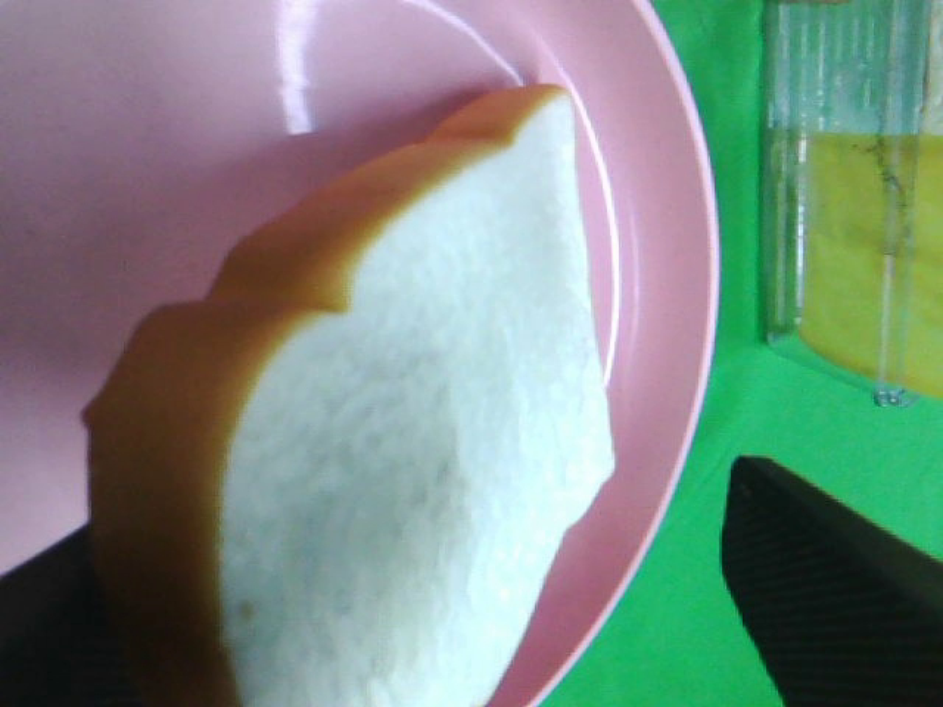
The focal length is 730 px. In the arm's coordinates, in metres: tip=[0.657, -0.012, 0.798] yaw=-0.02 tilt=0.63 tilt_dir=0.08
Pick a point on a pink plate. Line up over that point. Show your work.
Pink plate: pixel (165, 124)
Where the gripper would land: (468, 512)
Gap right in the picture ≈ -0.027 m
Gap up in the picture ≈ 0.059 m
Picture right, in the arm's axes = (cos(yaw), sin(yaw)) = (cos(-0.02), sin(-0.02)) = (1.000, -0.020)
Picture up, in the arm's axes = (-sin(yaw), cos(yaw)) = (0.020, 1.000)
Move = gap right × picture right + gap up × picture up = -0.027 × (1.000, -0.020) + 0.059 × (0.020, 1.000) = (-0.026, 0.060) m
Goal = tip + move = (0.657, -0.012) + (-0.026, 0.060) = (0.631, 0.048) m
Length of the move = √((-0.026)² + 0.060²) = 0.065 m
Lined up before moving (within 0.02 m)? 0.065 ≥ 0.02, so no
